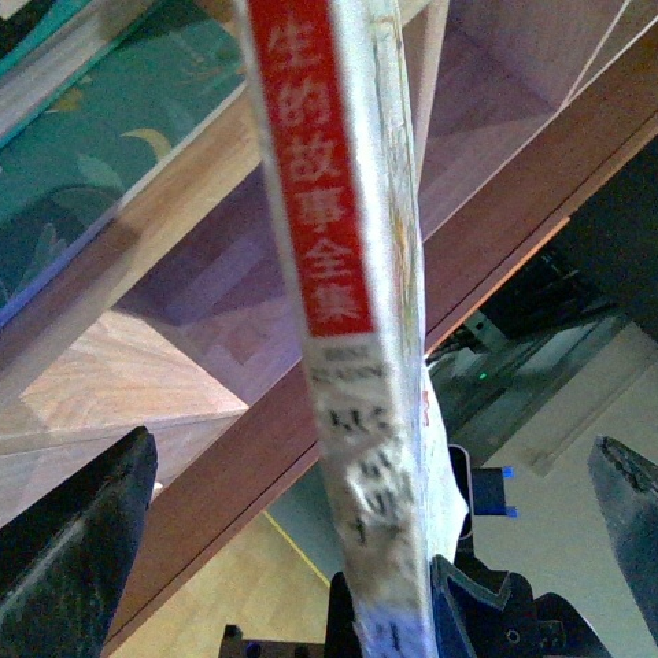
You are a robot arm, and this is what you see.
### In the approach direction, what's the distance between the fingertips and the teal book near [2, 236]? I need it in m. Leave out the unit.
0.143

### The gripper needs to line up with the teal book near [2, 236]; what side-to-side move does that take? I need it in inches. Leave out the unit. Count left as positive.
+5.7

